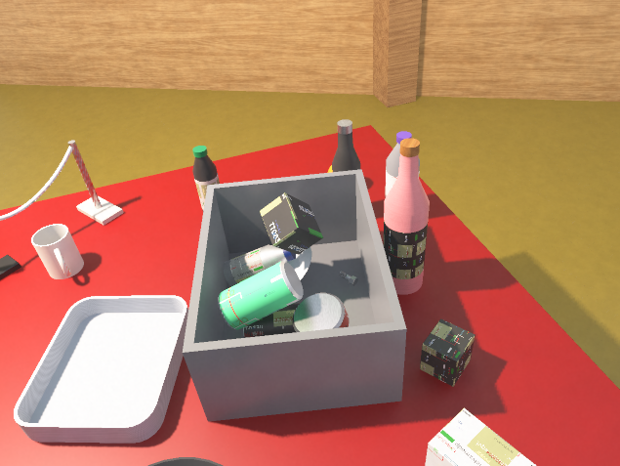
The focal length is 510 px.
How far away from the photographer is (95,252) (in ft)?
3.698

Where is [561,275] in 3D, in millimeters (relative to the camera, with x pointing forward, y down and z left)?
(2213, 181, -1087)

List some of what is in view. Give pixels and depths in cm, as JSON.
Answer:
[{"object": "can", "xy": [260, 295], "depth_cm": 77.4}, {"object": "box", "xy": [446, 352], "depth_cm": 77.7}, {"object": "bottle", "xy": [406, 222], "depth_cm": 85.3}]

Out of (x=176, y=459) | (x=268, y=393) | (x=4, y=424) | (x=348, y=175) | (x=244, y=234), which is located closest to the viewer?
(x=176, y=459)

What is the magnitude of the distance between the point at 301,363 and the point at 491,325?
372 millimetres

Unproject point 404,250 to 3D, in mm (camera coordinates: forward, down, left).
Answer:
(893, 31, -165)

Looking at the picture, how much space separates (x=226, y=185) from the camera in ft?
3.236

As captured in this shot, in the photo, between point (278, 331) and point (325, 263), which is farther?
point (325, 263)

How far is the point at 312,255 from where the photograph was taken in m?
1.062

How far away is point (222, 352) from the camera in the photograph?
0.687 meters

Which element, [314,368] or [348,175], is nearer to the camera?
[314,368]

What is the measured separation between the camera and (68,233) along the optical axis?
1.044 metres

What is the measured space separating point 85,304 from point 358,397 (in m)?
0.537

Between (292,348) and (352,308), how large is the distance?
0.887 feet

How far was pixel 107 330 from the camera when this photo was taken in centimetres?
94.4

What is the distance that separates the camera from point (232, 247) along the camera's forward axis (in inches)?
42.38

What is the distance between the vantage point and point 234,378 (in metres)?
0.725

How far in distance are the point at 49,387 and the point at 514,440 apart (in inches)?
29.03
